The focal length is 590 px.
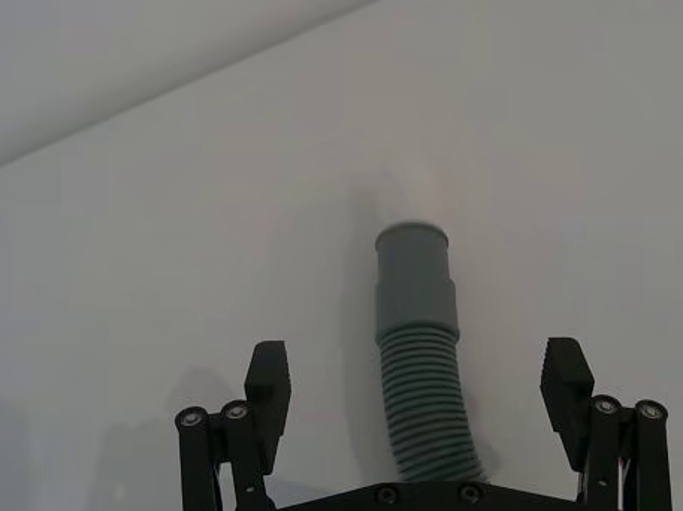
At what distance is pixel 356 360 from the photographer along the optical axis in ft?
0.630

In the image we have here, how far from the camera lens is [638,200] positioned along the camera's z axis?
21.3cm

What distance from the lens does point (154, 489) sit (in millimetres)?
174

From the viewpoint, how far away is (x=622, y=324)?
188mm

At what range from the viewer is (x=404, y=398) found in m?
0.157

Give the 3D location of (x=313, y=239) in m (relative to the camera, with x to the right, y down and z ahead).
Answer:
(-0.010, -0.005, 0.217)

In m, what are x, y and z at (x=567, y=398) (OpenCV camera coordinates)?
(0.058, 0.037, 0.145)

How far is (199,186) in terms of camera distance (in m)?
0.230

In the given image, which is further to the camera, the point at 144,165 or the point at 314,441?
the point at 144,165

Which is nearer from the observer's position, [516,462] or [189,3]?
[516,462]

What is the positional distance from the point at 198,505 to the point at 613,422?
0.326ft

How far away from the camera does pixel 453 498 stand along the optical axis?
115 millimetres

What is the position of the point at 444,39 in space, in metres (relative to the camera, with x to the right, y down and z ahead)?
(0.047, -0.097, 0.266)

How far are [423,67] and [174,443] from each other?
0.181 m

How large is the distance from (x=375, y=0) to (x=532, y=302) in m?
0.179

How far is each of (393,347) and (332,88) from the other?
0.134 meters

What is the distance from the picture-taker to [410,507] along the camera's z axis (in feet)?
0.375

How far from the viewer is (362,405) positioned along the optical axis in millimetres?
184

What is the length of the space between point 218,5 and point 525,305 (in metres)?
0.183
